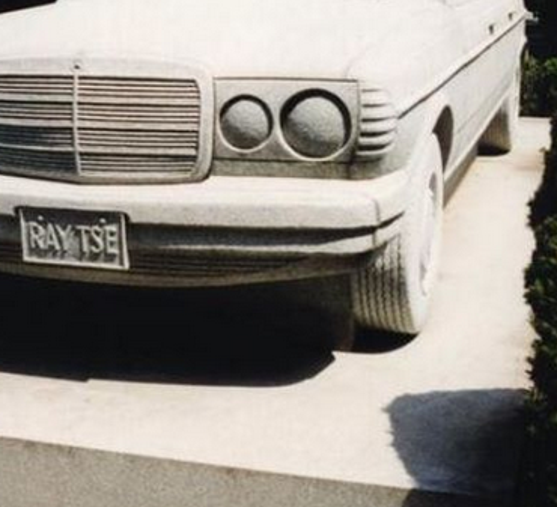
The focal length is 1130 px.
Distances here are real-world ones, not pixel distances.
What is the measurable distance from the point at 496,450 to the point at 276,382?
0.86 m

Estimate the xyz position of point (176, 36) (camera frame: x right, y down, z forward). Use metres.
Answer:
(-0.33, -0.70, 3.62)

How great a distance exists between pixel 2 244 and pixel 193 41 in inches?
35.8

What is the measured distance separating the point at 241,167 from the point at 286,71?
1.08 feet

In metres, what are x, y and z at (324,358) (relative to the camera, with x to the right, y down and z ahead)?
(0.16, 0.37, 4.00)

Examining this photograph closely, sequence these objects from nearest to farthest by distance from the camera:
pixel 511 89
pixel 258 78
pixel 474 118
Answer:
pixel 258 78, pixel 474 118, pixel 511 89

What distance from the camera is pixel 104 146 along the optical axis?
3.51m

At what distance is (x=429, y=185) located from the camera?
14.2 feet

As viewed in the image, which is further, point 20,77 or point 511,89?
point 511,89

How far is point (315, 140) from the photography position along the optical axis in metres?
3.44

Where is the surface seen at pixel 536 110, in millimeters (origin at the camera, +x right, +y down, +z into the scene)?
(2544, -1410, 11111)

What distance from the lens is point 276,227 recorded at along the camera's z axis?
11.1ft

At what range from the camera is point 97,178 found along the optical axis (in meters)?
3.53

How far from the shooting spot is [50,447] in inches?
131

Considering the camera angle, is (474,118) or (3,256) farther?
(474,118)

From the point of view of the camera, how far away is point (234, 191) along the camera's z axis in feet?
11.2

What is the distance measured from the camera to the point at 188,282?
3.57 metres

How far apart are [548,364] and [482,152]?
5563 mm

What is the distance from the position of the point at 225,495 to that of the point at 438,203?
5.90ft

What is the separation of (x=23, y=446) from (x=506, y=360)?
169 cm

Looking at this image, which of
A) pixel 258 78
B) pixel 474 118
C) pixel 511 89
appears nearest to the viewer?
pixel 258 78

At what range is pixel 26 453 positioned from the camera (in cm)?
336

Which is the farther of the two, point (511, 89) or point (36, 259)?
point (511, 89)
